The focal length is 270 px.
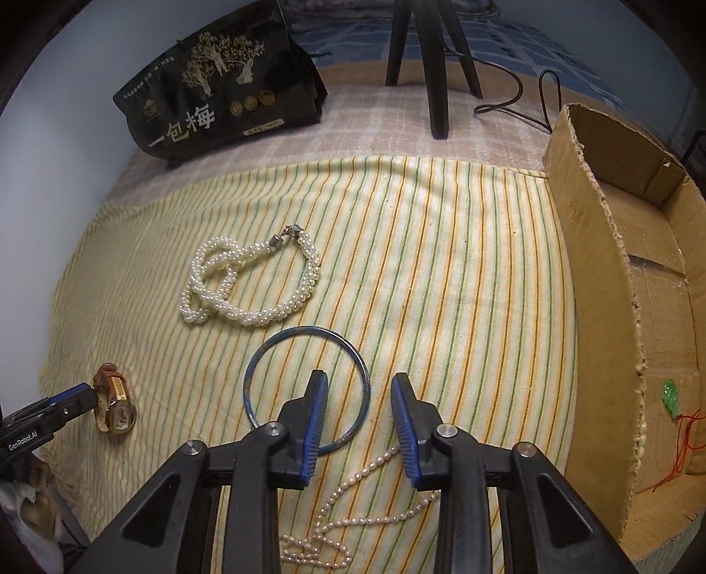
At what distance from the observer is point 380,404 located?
0.420ft

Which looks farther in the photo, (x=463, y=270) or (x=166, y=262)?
(x=166, y=262)

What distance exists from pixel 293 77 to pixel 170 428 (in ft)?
1.00

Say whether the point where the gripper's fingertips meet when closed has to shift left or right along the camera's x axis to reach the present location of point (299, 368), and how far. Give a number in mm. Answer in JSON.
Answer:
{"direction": "left", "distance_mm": 31}

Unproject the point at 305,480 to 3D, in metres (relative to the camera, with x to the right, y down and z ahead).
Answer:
(-0.014, 0.048, 0.063)

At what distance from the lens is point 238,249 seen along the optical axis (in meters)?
0.17

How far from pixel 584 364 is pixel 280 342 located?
6.60 inches

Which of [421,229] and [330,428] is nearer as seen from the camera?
[330,428]

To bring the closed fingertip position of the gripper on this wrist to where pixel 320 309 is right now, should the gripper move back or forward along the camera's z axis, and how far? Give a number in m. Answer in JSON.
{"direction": "forward", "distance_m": 0.023}

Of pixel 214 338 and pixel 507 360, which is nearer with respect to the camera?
pixel 507 360

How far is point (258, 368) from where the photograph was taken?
14.6cm

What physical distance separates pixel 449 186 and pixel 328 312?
0.379 feet

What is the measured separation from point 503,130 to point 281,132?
0.725 feet

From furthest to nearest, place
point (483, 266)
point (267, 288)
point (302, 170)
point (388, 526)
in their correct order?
point (302, 170) > point (267, 288) > point (483, 266) > point (388, 526)

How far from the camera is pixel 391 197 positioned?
16.9 centimetres

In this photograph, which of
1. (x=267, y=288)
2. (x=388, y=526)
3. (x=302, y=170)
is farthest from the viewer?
(x=302, y=170)

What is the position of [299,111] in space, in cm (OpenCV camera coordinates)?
(-5.4, -19.3, 21.4)

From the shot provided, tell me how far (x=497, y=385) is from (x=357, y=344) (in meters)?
0.08

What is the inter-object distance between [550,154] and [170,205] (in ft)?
1.15

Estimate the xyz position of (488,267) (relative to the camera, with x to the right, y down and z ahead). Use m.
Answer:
(0.076, -0.022, 0.141)

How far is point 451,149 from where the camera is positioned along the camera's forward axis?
0.18 metres

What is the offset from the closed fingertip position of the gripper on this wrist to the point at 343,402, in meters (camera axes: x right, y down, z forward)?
(-0.007, 0.011, 0.002)

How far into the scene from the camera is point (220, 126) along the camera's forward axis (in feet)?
0.73

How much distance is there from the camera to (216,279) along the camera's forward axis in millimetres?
175

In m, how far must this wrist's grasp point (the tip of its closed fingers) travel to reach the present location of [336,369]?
0.01

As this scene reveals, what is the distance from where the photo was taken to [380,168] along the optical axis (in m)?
0.18

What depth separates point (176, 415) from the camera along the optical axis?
147mm
